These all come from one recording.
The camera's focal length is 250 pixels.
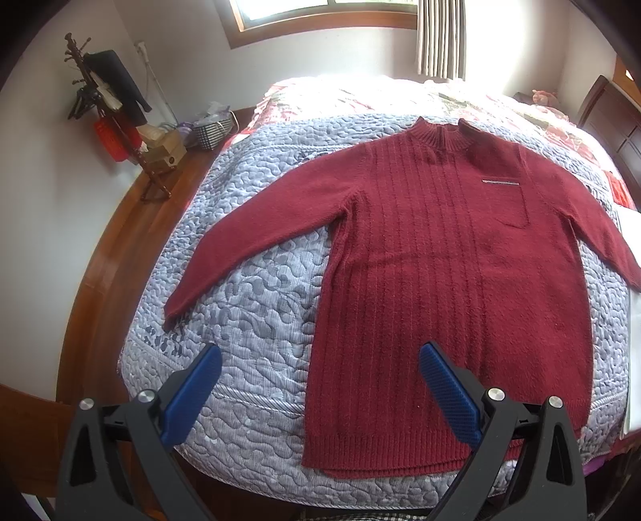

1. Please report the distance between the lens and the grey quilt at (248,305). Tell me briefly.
About 0.320 meters.
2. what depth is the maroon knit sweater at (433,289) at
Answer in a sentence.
Its depth is about 0.298 meters.
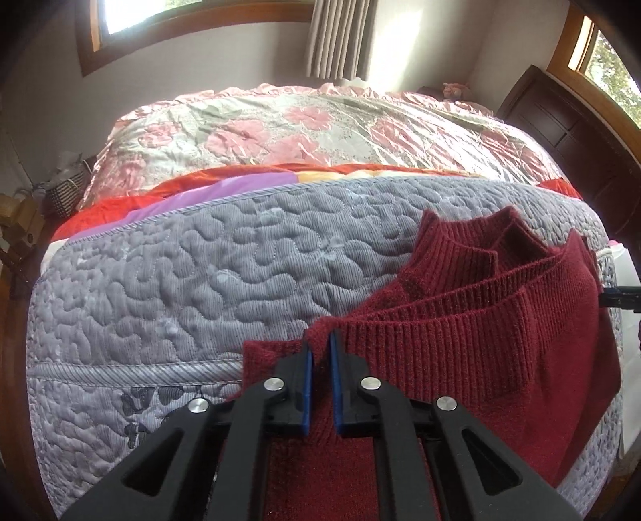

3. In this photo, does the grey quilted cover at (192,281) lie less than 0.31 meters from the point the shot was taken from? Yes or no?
Yes.
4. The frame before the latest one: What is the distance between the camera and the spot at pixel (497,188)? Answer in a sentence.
It's 0.348 meters away.
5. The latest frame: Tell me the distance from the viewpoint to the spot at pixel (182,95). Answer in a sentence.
The camera is 0.679 meters from the spot at pixel (182,95).
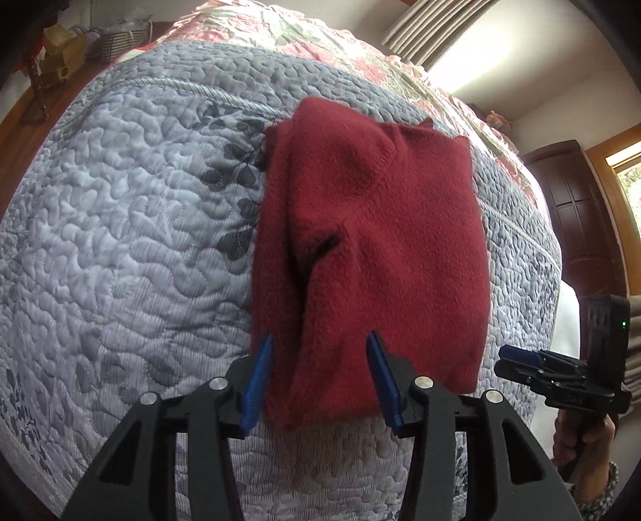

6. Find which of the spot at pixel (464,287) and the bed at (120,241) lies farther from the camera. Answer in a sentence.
The spot at pixel (464,287) is the farther one.
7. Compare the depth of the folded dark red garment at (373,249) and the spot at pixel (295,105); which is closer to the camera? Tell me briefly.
The folded dark red garment at (373,249).
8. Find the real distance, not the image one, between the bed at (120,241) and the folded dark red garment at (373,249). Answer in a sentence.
My estimate is 0.181 meters.
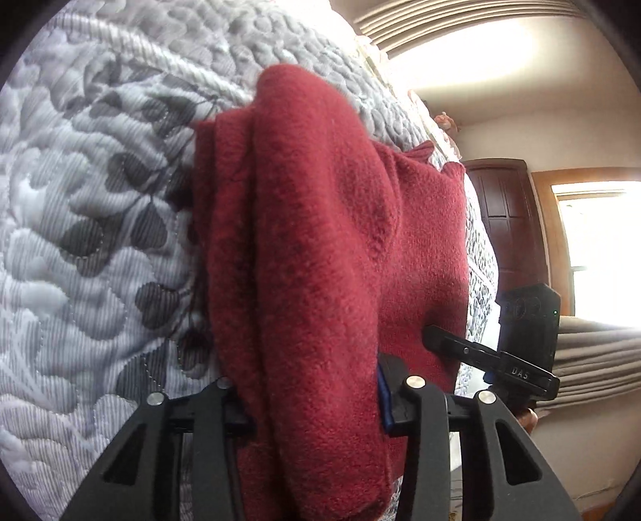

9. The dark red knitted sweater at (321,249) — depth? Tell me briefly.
Close to 0.073 meters.
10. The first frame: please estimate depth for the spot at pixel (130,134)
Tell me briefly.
About 1.193 meters from the camera.
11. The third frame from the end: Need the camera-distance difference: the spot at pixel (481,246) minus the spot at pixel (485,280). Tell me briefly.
Roughly 0.030 meters farther from the camera.
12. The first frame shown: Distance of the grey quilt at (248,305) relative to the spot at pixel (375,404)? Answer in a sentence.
It's about 0.207 meters.
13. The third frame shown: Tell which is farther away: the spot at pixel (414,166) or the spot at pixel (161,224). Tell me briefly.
The spot at pixel (414,166).
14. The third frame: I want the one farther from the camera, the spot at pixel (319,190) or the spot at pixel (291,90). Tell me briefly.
The spot at pixel (291,90), I'd say.
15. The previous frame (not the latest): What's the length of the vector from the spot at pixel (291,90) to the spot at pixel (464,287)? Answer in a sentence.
They're about 0.280 meters apart.
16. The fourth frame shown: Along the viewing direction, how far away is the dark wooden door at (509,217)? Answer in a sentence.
The depth is 1.149 meters.
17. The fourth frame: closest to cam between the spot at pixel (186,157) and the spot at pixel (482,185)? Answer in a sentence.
Pretty sure it's the spot at pixel (186,157).
